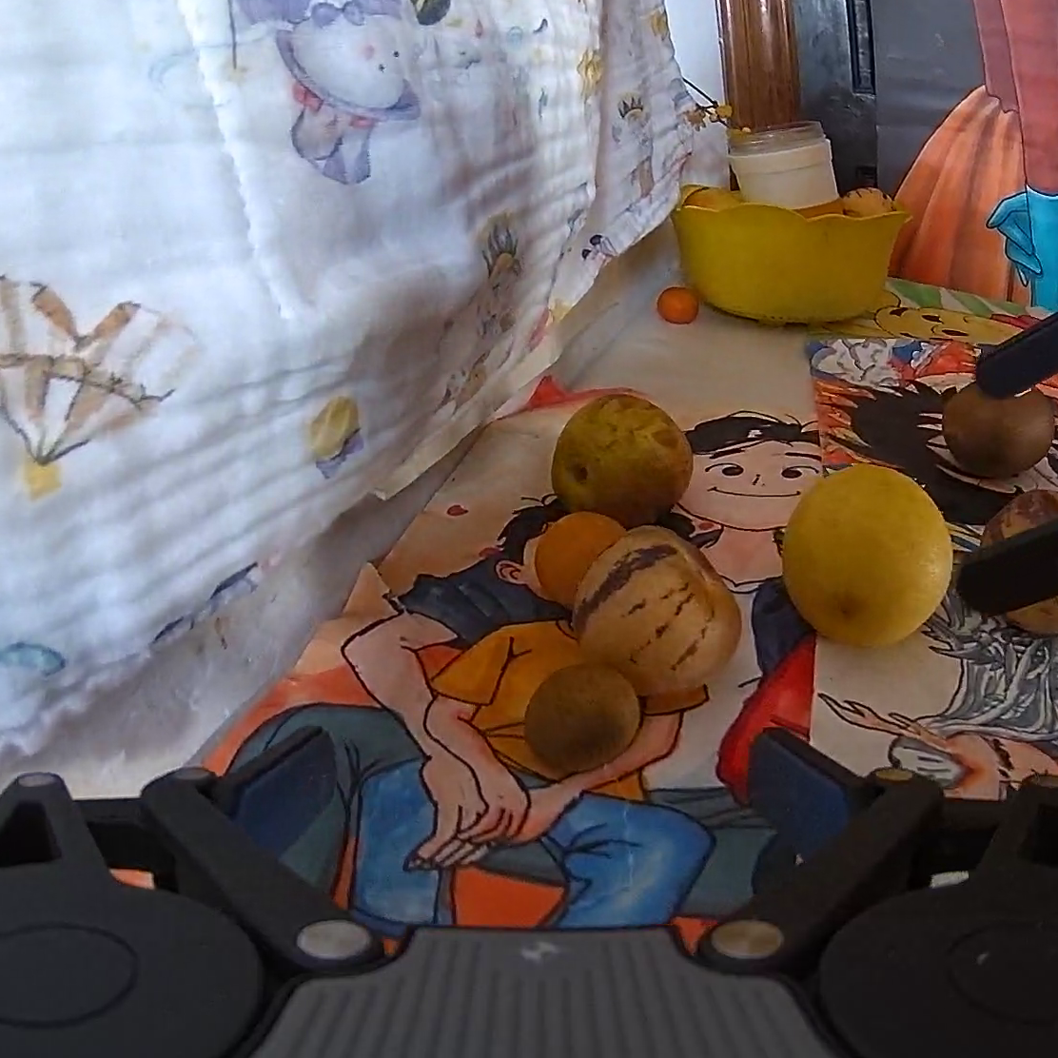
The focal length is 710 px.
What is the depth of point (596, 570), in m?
0.19
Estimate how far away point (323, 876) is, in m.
0.15
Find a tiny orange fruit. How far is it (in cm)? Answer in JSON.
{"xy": [574, 541], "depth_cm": 23.0}
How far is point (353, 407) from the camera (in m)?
0.14
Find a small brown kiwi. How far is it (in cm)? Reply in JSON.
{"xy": [997, 438], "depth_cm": 28.0}
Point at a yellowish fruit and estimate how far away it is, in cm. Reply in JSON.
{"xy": [865, 541], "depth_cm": 19.0}
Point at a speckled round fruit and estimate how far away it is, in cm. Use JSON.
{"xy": [621, 460], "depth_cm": 25.3}
